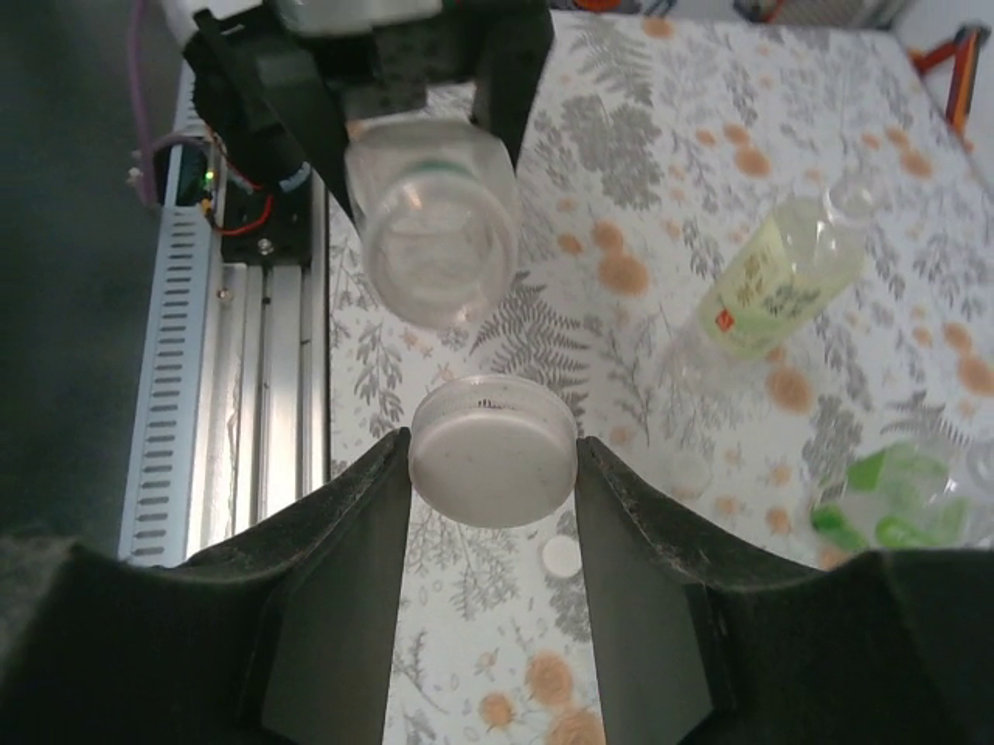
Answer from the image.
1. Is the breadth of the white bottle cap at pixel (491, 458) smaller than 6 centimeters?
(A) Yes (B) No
(A)
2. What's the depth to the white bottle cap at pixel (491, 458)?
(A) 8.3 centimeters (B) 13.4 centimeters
(B)
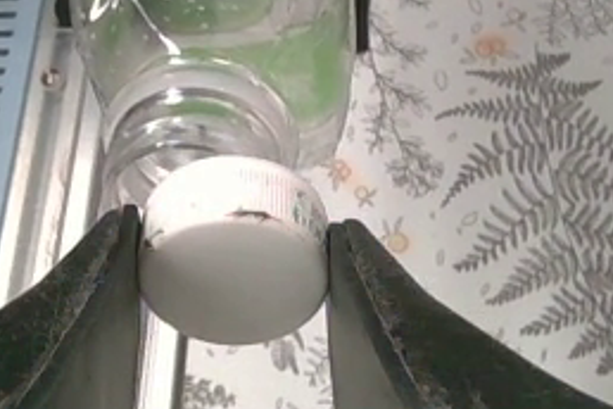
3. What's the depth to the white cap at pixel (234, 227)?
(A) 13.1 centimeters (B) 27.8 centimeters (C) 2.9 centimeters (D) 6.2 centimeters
(A)
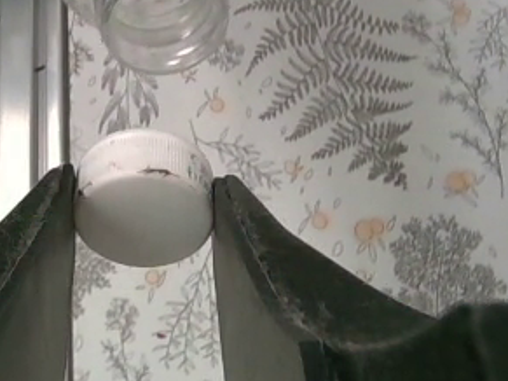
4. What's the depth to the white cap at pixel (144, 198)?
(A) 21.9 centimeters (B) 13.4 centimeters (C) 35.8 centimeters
(B)
